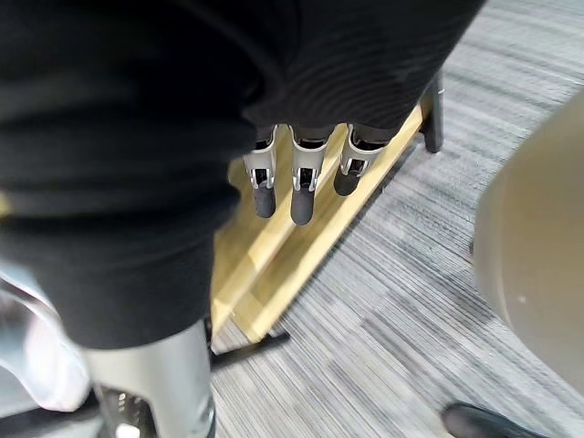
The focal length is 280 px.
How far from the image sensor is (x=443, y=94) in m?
0.57

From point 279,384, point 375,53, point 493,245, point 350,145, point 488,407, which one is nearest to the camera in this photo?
point 375,53

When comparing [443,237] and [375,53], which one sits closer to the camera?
[375,53]

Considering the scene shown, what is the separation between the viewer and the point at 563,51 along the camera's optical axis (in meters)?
0.48

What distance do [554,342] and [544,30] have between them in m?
0.67

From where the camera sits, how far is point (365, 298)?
23.26 inches

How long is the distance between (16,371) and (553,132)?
475mm

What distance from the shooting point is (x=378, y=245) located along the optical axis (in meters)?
0.59

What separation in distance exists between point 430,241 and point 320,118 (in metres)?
0.55

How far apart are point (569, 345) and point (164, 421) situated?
0.18 metres

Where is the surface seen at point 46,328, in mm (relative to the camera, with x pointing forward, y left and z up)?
(284, 247, -102)

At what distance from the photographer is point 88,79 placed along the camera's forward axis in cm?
3.5

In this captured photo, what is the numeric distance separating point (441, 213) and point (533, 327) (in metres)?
0.45

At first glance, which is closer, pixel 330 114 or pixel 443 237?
pixel 330 114

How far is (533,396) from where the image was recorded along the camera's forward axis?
0.44 meters

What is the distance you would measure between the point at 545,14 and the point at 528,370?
2.141 feet

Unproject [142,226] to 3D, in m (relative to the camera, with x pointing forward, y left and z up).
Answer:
(0.047, 0.024, 0.001)

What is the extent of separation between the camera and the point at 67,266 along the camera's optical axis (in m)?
0.05

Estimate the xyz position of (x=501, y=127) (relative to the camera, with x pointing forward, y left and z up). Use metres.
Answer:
(0.517, -0.408, 0.195)

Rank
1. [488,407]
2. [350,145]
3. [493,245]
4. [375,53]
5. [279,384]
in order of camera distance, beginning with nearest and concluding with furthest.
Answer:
[375,53] < [350,145] < [493,245] < [488,407] < [279,384]

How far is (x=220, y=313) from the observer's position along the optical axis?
0.41 meters

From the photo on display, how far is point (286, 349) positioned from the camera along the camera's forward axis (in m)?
0.67

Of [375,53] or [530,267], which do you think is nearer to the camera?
[375,53]
